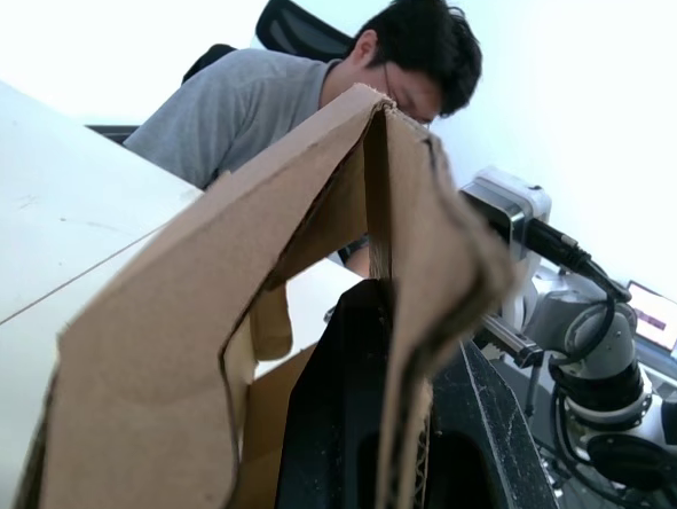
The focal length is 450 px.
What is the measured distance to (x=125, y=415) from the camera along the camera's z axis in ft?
0.205

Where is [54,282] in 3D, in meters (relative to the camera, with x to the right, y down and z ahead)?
(-0.226, 0.022, 0.359)

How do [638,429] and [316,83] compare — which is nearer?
[638,429]

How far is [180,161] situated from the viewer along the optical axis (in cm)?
83.9

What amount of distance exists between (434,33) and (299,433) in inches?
35.14

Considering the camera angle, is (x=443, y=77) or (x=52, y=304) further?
(x=443, y=77)

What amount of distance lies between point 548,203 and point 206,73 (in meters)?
0.807

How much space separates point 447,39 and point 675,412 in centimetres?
71.2

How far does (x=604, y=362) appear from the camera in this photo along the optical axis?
1.039 ft

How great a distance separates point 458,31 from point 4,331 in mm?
840

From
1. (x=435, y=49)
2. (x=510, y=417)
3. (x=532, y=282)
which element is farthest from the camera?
(x=435, y=49)

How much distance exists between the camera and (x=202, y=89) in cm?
85.3

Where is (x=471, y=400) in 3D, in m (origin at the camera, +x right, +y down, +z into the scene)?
(0.019, 0.020, 0.063)

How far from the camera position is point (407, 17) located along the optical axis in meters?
0.837

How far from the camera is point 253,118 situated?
0.854 metres

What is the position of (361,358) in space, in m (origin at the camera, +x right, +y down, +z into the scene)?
(0.003, 0.015, 0.067)

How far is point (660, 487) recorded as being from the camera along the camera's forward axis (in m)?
0.345

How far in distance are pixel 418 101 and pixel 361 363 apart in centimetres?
86.4

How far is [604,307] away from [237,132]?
2.366ft

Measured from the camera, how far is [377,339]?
69 mm

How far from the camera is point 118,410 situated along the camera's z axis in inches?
2.48

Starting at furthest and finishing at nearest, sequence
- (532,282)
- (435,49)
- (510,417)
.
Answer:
(435,49), (532,282), (510,417)

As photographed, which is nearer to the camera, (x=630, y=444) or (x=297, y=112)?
(x=630, y=444)
